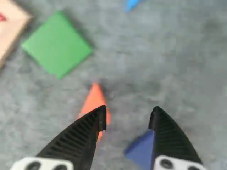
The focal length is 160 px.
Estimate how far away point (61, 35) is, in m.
0.113
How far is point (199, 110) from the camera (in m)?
0.153
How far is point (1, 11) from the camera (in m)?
0.108
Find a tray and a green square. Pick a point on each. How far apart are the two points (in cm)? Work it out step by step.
Tray: at (11, 21), depth ≈ 11.0 cm
Green square: at (56, 44), depth ≈ 11.5 cm
Difference in the image plane ≈ 3.4 cm
Depth difference = 11.5 - 11.0 = 0.5 cm
Straight-line distance = √(difference in the image plane² + depth difference²) = √(3.4² + 0.5²) = 3.4 cm
